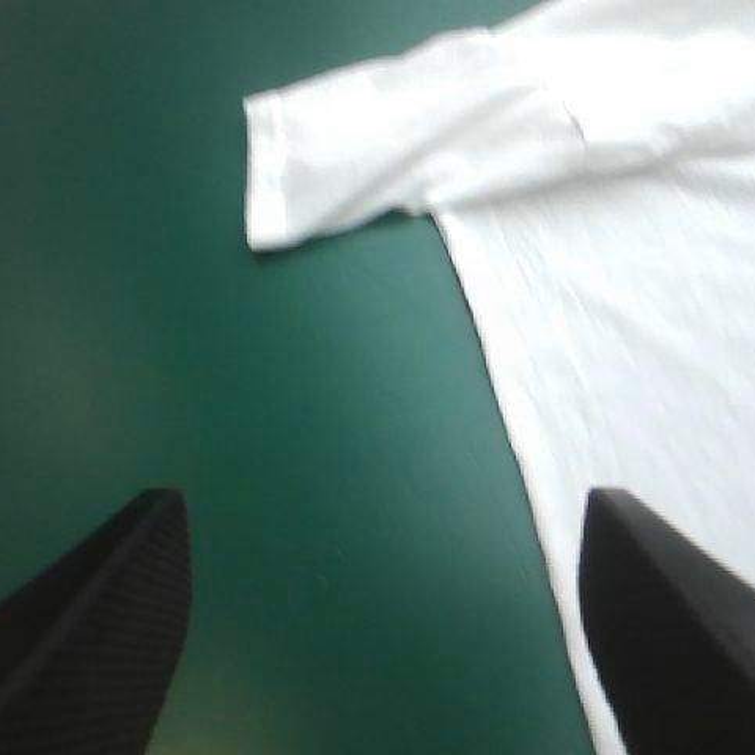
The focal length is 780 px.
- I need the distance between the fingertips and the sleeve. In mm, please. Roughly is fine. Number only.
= 356
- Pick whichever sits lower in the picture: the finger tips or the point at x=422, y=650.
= the point at x=422, y=650
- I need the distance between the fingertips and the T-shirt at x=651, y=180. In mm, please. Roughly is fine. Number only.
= 323
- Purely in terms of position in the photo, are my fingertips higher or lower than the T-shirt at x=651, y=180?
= lower
